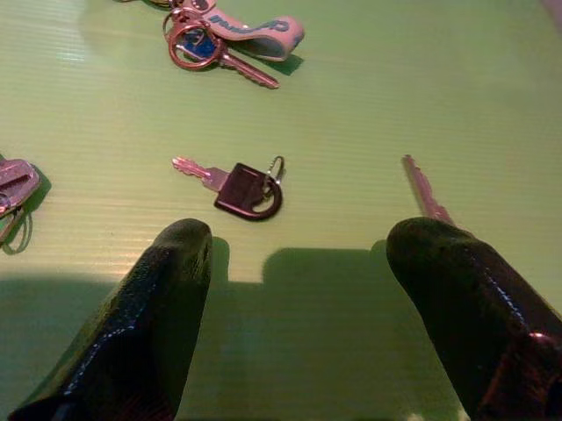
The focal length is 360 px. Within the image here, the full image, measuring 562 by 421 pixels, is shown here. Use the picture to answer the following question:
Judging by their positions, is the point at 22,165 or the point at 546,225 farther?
the point at 546,225

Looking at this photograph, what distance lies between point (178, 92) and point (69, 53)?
50 mm

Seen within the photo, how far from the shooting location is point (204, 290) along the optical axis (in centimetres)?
9.6

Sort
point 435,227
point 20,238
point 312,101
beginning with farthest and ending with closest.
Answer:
point 312,101
point 20,238
point 435,227

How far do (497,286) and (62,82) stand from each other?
168 millimetres

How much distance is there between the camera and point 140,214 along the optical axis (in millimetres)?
128

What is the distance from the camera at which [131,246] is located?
12.2 cm

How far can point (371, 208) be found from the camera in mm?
145

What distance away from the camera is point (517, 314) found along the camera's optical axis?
60mm

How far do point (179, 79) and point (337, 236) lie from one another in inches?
3.88

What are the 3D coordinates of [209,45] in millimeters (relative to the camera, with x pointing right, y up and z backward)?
(-33, 76, -165)

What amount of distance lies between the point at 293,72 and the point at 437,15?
0.115 meters

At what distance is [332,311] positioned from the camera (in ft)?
0.395

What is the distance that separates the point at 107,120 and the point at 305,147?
0.082 m

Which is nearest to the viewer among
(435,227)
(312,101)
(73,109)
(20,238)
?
(435,227)

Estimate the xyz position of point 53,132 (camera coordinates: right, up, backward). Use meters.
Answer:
(-0.088, 0.029, -0.136)

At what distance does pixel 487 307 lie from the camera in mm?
64

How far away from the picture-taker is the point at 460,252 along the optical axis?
0.242 feet

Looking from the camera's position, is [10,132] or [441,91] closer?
[10,132]

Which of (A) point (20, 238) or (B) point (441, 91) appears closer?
(A) point (20, 238)

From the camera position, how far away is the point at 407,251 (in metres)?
0.096

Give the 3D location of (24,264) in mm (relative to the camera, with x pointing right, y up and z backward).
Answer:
(-83, -19, -114)

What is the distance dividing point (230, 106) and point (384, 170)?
7.3cm
